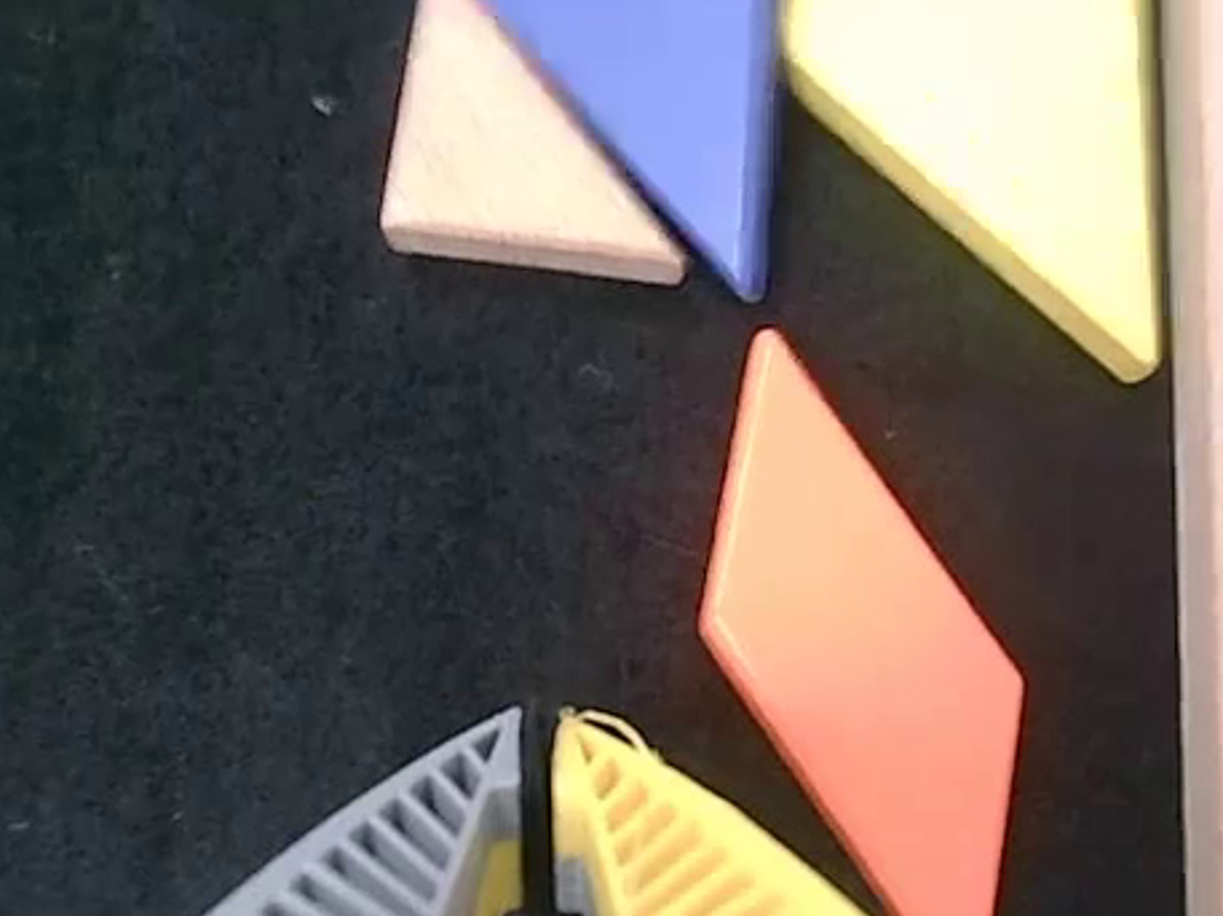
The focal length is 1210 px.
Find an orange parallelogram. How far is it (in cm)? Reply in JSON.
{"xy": [868, 657], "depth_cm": 13.2}
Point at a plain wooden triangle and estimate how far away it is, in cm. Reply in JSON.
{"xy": [496, 186], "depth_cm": 14.0}
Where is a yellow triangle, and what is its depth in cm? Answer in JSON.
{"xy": [988, 92], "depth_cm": 14.3}
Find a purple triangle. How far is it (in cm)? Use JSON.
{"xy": [654, 68], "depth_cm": 14.0}
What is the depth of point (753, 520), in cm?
13.2
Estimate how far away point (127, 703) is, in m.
0.141
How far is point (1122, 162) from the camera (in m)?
0.141
